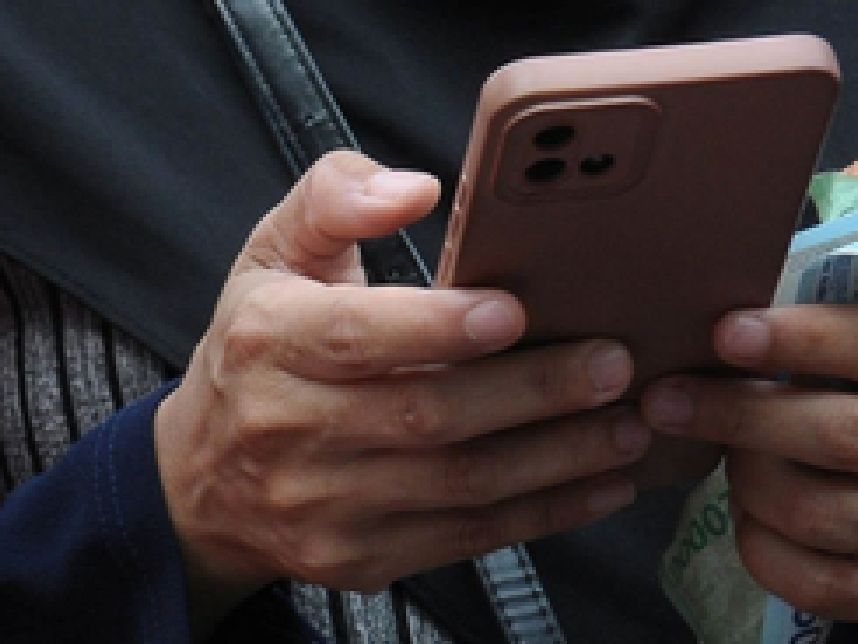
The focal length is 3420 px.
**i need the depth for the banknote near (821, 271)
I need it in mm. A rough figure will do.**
703 mm

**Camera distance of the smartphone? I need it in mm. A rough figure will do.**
668 mm

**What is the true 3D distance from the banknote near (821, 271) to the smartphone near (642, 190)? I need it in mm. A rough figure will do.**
54 mm

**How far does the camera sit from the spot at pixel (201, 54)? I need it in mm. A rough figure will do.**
815 mm

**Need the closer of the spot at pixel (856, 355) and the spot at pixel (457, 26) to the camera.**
the spot at pixel (856, 355)

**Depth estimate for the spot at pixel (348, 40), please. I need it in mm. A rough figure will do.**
818 mm

